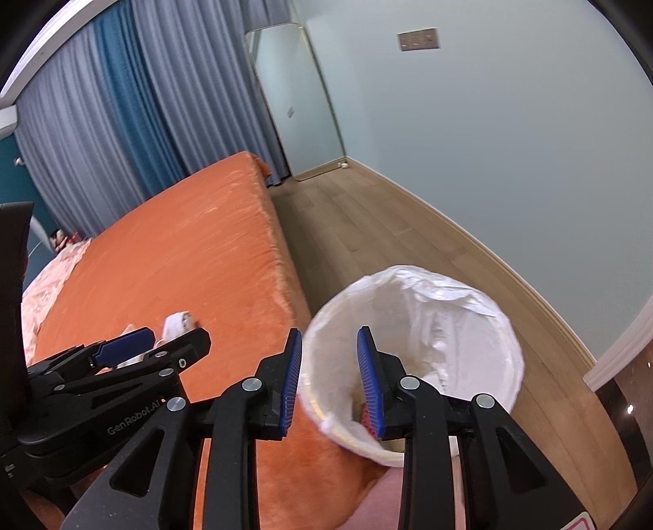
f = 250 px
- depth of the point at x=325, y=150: 203.9 cm
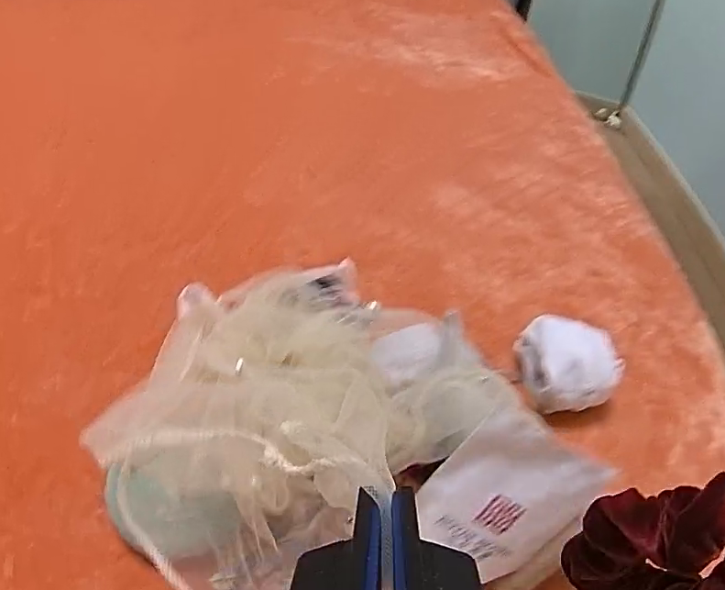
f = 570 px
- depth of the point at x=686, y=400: 36.2 cm
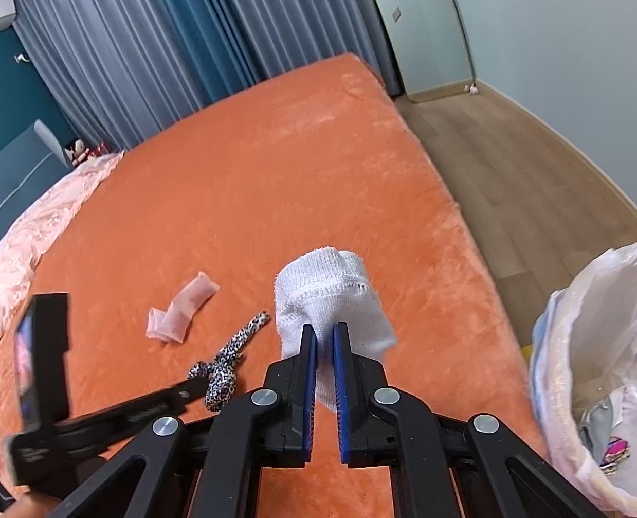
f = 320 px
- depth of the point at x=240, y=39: 155.9 cm
